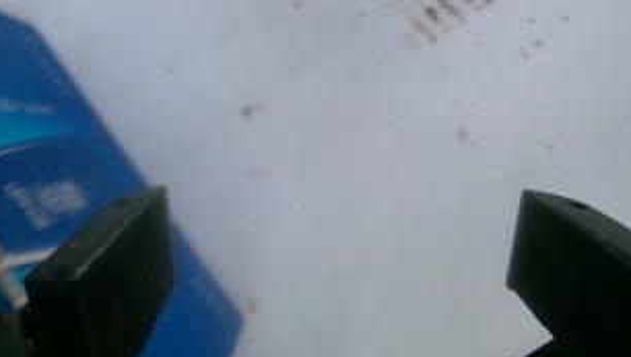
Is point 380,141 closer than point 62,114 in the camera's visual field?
No

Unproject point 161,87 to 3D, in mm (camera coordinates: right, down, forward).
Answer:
(-102, -60, 296)

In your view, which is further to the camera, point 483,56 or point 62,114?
point 483,56

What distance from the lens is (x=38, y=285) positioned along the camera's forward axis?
2.53 inches

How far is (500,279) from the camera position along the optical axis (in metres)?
0.317

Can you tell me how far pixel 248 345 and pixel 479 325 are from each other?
0.547 ft

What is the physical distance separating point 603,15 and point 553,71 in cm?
4.5

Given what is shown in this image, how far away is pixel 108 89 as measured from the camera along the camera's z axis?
0.969 ft

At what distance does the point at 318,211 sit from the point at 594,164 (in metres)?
0.189

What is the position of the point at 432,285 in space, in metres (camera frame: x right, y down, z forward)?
(0.082, 0.076, 0.316)

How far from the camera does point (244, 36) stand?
0.964 feet

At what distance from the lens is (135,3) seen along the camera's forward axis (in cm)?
29.0

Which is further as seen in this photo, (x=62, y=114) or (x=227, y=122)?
(x=227, y=122)

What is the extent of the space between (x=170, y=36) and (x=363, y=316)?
233mm

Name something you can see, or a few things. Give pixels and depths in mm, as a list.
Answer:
- large white paper sheet (355, 137): 303 mm
- blue cardboard box (15, 145): 190 mm

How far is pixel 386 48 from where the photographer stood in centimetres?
29.7

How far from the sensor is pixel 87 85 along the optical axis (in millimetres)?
294

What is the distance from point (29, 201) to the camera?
176mm
